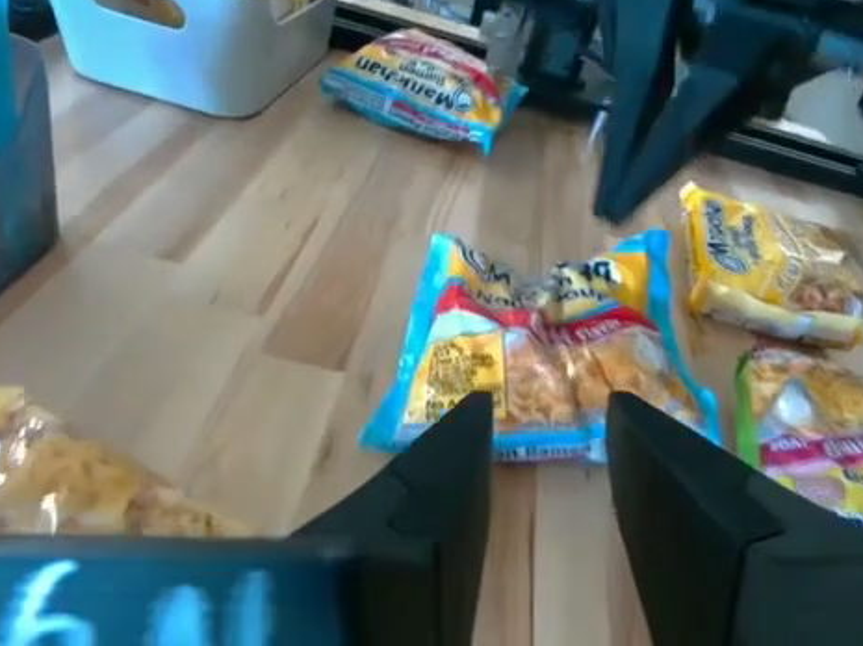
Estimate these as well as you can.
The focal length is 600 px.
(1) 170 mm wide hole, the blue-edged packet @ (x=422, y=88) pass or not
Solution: yes
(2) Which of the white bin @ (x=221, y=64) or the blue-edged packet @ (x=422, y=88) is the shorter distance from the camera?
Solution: white bin
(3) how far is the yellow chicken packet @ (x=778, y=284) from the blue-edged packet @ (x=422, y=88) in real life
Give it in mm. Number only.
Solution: 279
